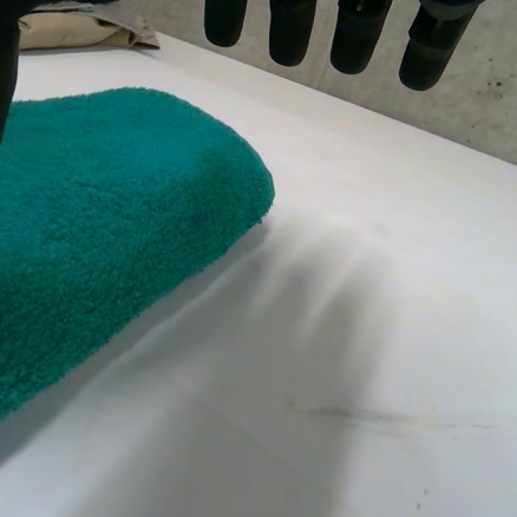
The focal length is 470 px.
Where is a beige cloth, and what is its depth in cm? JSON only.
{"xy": [67, 24], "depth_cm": 48.5}
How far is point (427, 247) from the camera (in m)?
0.304
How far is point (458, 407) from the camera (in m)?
0.188
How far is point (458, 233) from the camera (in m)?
0.334
